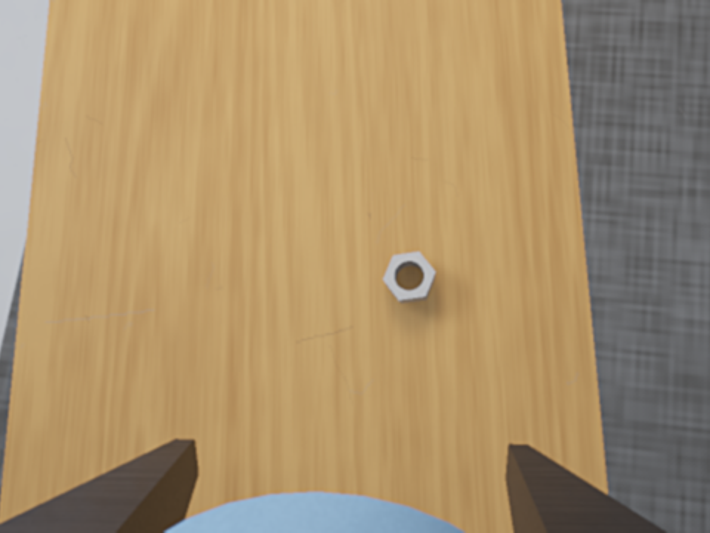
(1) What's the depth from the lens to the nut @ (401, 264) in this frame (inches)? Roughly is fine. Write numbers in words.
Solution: eleven inches
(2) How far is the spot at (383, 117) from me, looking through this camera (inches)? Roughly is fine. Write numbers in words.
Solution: twelve inches
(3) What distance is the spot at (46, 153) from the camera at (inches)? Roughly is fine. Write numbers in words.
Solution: thirteen inches
